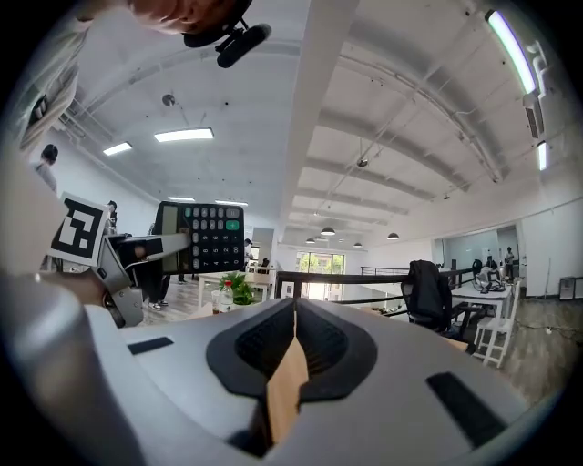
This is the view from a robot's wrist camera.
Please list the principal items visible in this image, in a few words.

Calculator, square marker, chairs, tables, plant, ceiling lights, people

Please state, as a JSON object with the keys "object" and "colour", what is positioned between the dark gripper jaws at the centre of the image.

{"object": "flat, elongated piece", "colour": "light brown"}

what is distance between the calculator at (203, 238) and the spot at (302, 268)
Use meters.

~6.94 m

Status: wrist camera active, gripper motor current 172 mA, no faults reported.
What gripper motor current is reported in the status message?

The reported gripper motor current is 172 mA.

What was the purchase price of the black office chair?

Cannot be determined from the photo.

